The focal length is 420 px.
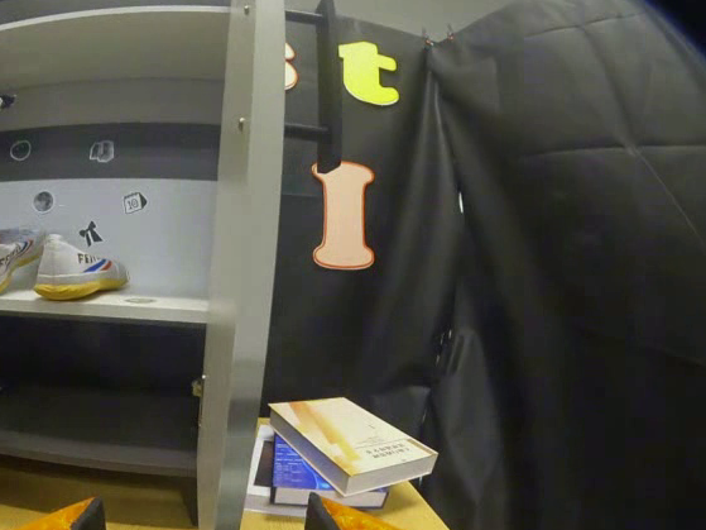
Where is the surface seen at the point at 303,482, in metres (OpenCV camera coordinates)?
(-0.052, 0.366, 0.528)

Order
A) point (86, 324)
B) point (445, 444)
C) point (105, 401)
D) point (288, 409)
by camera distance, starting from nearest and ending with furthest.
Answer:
point (105, 401), point (86, 324), point (288, 409), point (445, 444)

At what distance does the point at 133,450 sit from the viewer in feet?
1.189

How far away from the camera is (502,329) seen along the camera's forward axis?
90.7cm

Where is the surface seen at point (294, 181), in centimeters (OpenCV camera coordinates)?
(-12.1, -21.7, 90.9)

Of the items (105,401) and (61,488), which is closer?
(61,488)

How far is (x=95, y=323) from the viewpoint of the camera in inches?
21.79

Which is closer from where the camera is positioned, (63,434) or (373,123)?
(63,434)

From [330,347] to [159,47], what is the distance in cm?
79.0

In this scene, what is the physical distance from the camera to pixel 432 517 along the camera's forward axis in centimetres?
54.1

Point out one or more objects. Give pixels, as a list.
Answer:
- shoe cabinet (100, 10)

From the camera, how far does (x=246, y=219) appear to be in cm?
16.9

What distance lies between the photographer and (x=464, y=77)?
101.5 centimetres

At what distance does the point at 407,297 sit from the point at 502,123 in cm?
56.9

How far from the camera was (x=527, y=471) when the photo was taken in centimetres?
73.9

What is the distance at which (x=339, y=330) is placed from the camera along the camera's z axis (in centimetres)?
95.3

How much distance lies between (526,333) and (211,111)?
0.795m

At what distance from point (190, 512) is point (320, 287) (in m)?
0.620
